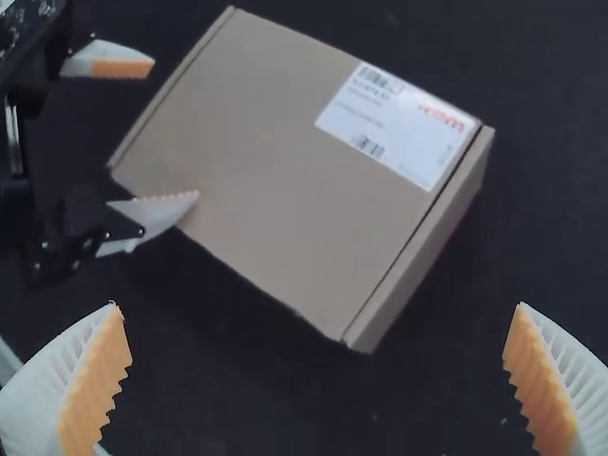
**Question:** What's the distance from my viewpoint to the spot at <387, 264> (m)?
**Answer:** 0.236 m

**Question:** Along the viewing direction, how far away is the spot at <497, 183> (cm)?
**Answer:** 32.9 cm

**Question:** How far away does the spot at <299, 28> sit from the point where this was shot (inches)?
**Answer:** 15.7 in

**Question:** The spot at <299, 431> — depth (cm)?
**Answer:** 31.2 cm

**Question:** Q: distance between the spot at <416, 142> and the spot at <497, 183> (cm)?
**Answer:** 10.8 cm

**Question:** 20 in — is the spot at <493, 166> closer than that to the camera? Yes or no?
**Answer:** yes

